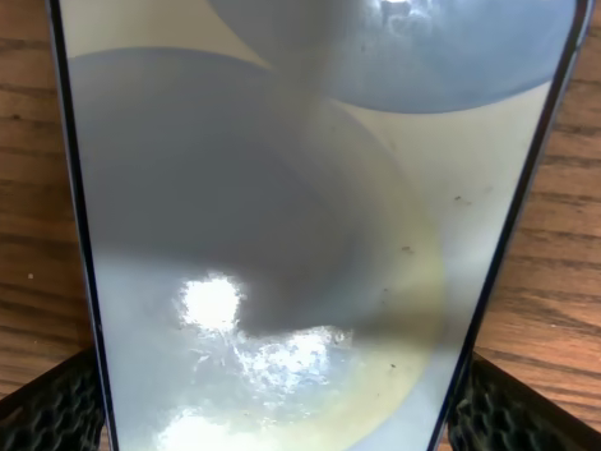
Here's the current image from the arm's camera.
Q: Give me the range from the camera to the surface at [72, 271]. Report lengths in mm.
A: ~80 mm
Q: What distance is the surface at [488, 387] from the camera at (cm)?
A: ~8.0 cm
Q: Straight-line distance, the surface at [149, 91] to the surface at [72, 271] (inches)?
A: ~1.7 in
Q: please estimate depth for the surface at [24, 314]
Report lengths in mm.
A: ~84 mm
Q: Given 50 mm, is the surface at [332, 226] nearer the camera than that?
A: Nope
